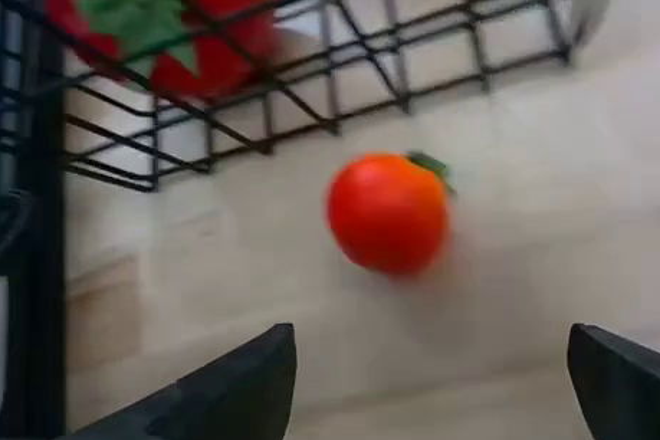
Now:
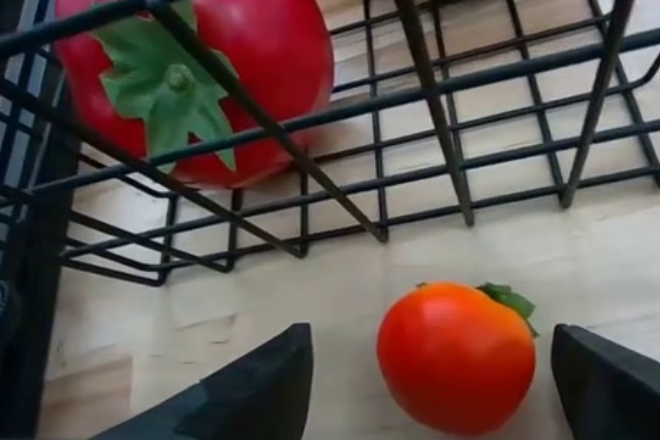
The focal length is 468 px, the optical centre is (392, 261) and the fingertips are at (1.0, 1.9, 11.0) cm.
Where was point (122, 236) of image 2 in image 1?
[115, 139]
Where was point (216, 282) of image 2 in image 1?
[199, 182]
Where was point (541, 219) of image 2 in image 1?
[469, 103]
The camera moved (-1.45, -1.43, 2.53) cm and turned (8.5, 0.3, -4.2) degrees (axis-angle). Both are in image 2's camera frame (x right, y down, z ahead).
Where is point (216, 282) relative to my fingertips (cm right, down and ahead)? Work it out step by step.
In image 1: (199, 182)
Lens distortion: small
With the camera's turn undone = (199, 182) rotated by (-8.5, -0.3, 4.2) degrees = (203, 238)
Parallax in y = 238 - 282 = -44 px
Pixels from centre = 238 - 261 = -23 px
Depth = (focal length × move down - pixels from centre × move ahead) / parallax = (468 × (-1.43) - (-23) × 2.53) / (-44) = (-669.24 - (-58.19)) / (-44) = -611.05 / (-44) = 13.9 cm
Right of the camera = (x - centre x) × depth / focal length = (216 - 392) × 13.9 / 468 = -5.2 cm
Down from the camera = (y - centre y) × depth / focal length = (282 - 261) × 13.9 / 468 = 0.6 cm
From the fingertips = (right, down, depth) - fingertips = (-5.2, 0.6, 13.9) - (1.0, 1.9, 11.0) = (-6.2, -1.3, 2.9) cm
Between the fingers? no
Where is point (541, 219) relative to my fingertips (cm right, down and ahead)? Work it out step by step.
In image 1: (469, 103)
Lens distortion: small
With the camera's turn undone = (469, 103) rotated by (-8.5, -0.3, 4.2) degrees = (472, 183)
Parallax in x = 472 - 541 = -69 px
Pixels from centre = 472 - 392 = 80 px
Depth = (focal length × move right - pixels from centre × move ahead) / parallax = (468 × (-1.45) - 80 × 2.53) / (-69) = (-678.6 - 202.4) / (-69) = -881 / (-69) = 12.8 cm
Right of the camera = (x - centre x) × depth / focal length = (541 - 392) × 12.8 / 468 = 4.1 cm
Down from the camera = (y - centre y) × depth / focal length = (219 - 261) × 12.8 / 468 = -1.1 cm
From the fingertips = (right, down, depth) - fingertips = (4.1, -1.1, 12.8) - (1.0, 1.9, 11.0) = (3.1, -3.0, 1.8) cm
Between the fingers? no
